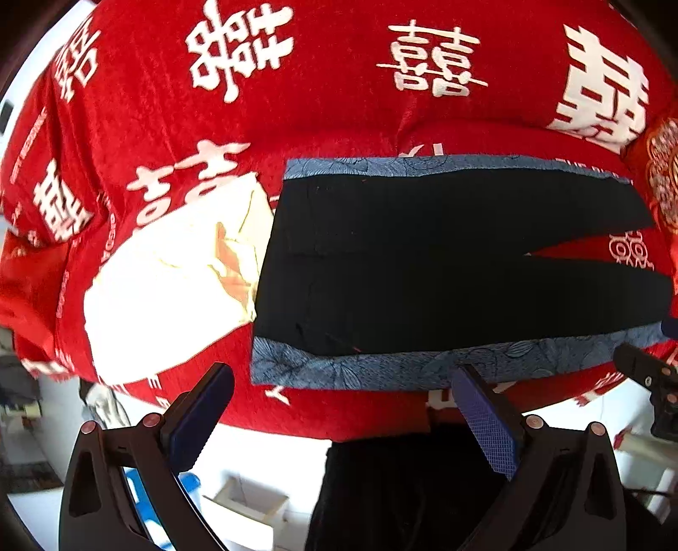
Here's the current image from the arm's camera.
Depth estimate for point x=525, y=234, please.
About 0.307 meters
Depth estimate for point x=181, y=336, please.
About 0.350 meters
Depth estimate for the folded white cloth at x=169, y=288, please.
About 0.367 meters
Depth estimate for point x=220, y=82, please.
About 0.264 meters
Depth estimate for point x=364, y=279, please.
About 0.323 meters
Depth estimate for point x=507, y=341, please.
About 0.272 meters
